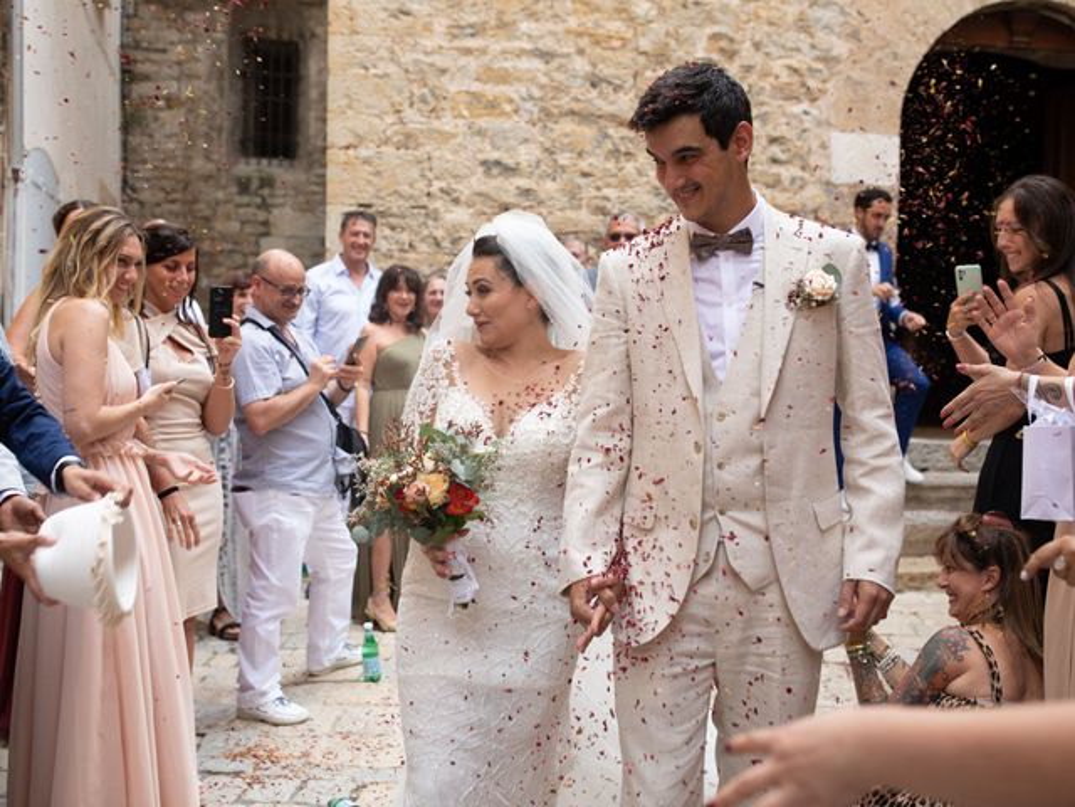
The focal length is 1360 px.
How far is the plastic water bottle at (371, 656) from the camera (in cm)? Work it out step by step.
Endpoints: (369, 622), (373, 682)
Real size ≈ 32.3 cm
Apparent size = √((373 - 369)² + (682 - 622)²) = 60 px
Depth = focal length · real size / apparent size = 1360 · 32.3 / 60 = 732.1 cm
